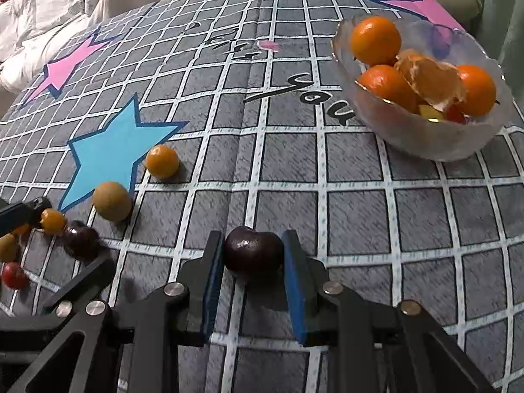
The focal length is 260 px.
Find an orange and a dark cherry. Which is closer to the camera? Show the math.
Orange: pixel (375, 37), depth ≈ 14.1 cm
Dark cherry: pixel (252, 252), depth ≈ 10.8 cm
Comparison: 10.8 < 14.1
Answer: dark cherry
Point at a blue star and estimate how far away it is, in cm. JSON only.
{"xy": [106, 154], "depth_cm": 19.8}
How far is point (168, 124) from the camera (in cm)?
20.1
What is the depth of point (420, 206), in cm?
12.6
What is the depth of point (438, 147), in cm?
11.3
